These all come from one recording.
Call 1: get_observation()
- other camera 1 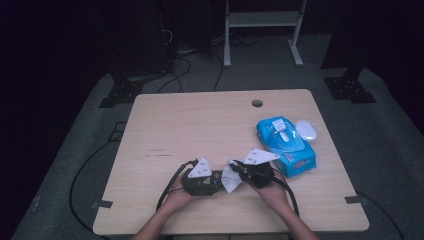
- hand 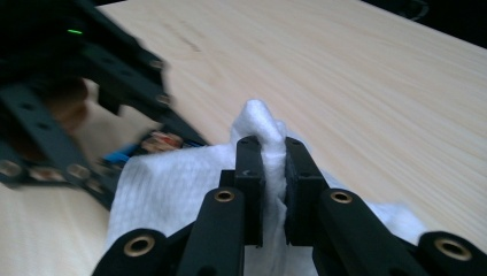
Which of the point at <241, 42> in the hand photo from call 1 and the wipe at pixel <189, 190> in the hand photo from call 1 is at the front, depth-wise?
the wipe at pixel <189, 190> in the hand photo from call 1
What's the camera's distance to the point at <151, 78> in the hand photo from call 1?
147 millimeters
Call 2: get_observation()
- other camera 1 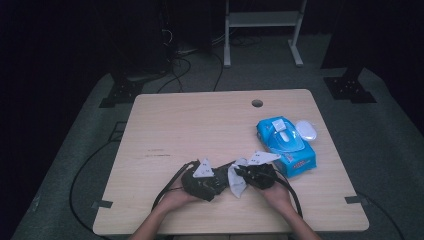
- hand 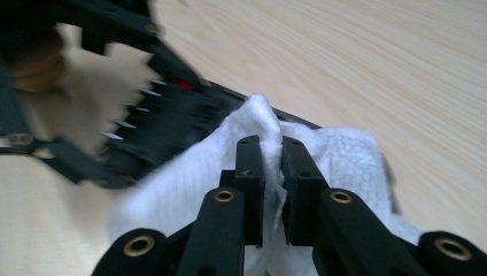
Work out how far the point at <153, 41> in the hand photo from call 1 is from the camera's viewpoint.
324 millimeters
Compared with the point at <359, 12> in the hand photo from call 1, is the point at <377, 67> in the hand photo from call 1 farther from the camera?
no
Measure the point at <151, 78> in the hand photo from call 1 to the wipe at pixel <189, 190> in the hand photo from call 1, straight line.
85 millimeters
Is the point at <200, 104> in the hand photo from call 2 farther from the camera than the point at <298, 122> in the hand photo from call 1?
no
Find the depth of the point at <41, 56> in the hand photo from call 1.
111 millimeters
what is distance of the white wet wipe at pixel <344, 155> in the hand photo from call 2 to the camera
105 millimeters
